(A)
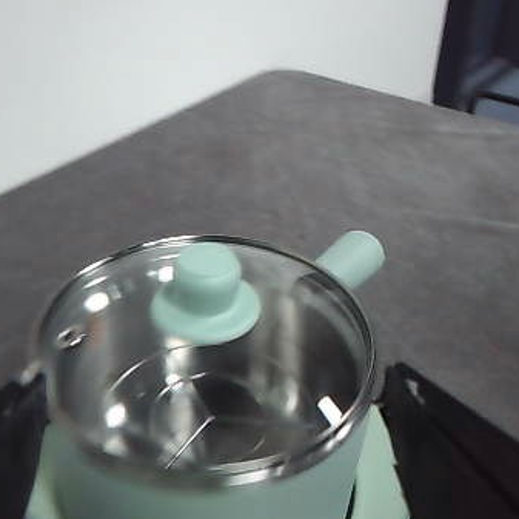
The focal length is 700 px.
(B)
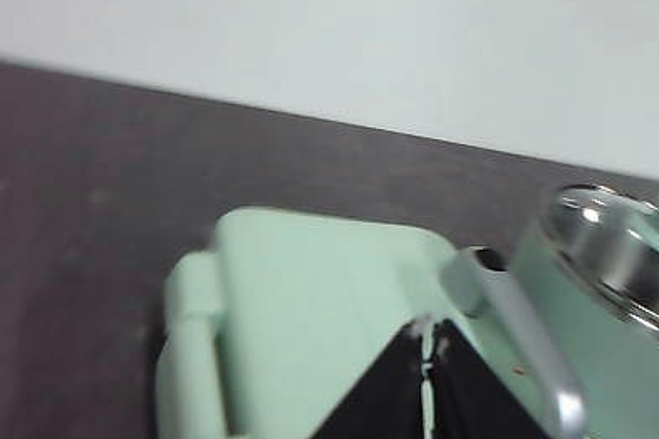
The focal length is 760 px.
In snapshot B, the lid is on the right.
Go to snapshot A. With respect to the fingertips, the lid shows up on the left side of the frame.
